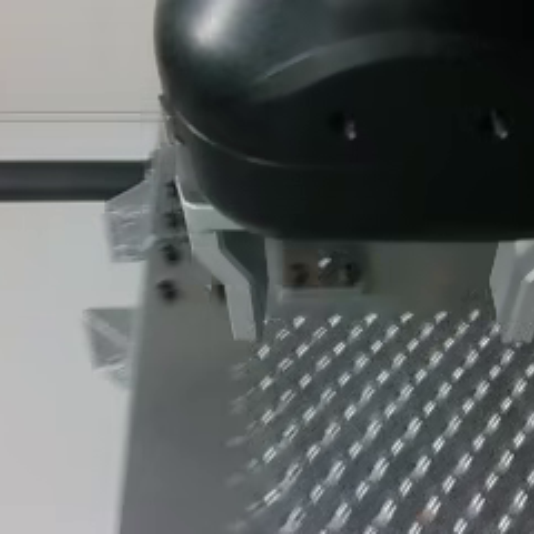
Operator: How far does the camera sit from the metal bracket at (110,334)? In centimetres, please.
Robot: 36.7 cm
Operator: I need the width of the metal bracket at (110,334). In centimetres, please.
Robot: 2.0 cm
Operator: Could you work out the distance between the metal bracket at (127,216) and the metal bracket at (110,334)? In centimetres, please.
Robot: 10.6 cm
